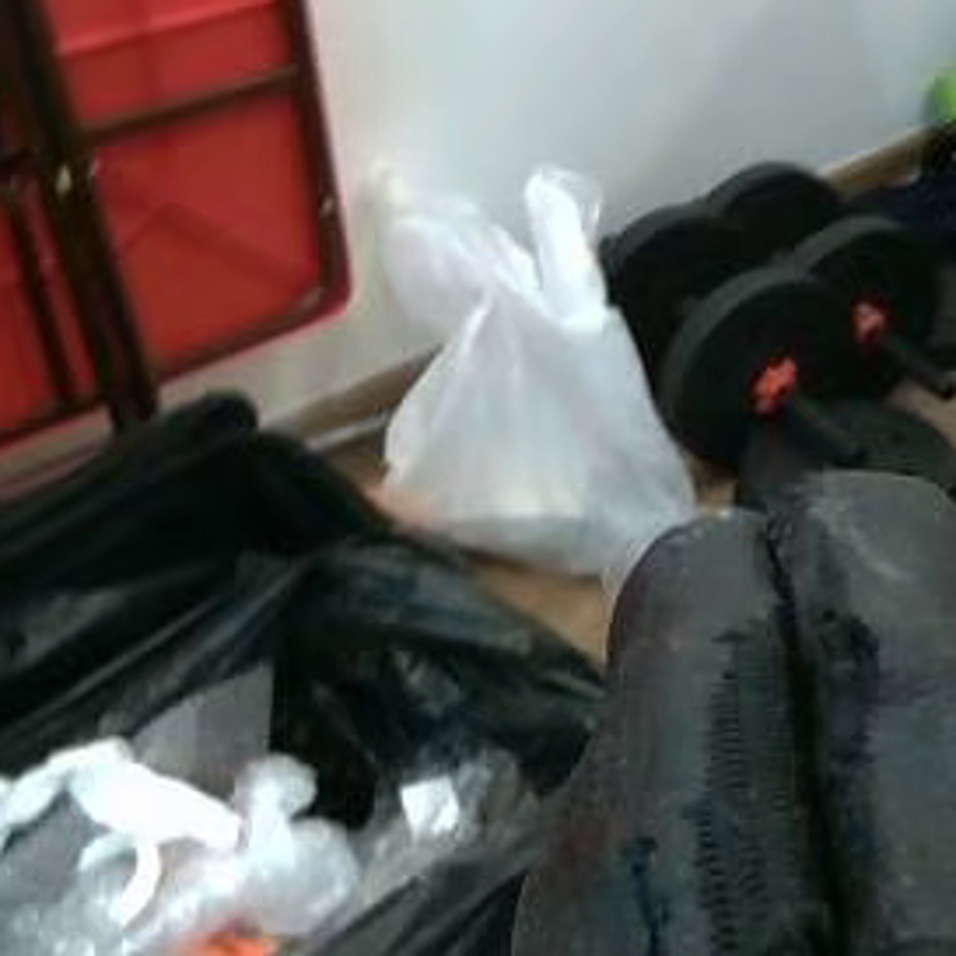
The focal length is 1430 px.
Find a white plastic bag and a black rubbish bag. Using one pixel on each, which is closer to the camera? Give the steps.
White plastic bag: at (530, 453), depth ≈ 121.7 cm
Black rubbish bag: at (197, 558), depth ≈ 89.9 cm
Depths: 89.9 < 121.7
Closer: black rubbish bag
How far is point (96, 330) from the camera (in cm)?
104.9
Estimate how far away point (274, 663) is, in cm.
83.4
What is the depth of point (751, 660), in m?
0.078
